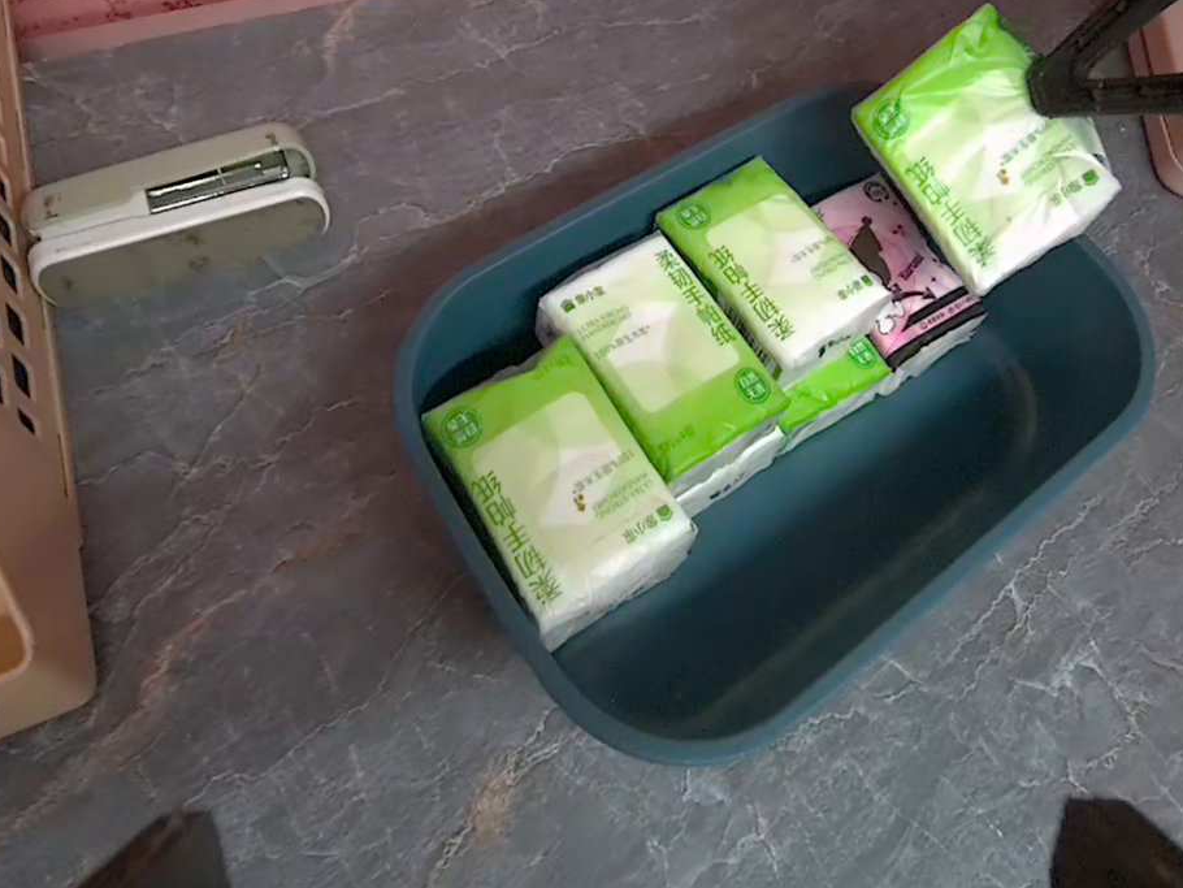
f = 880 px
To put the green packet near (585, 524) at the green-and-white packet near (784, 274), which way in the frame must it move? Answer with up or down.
Up.
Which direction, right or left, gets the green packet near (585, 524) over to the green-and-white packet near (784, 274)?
Right.
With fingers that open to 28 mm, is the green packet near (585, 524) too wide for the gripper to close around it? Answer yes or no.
Yes.
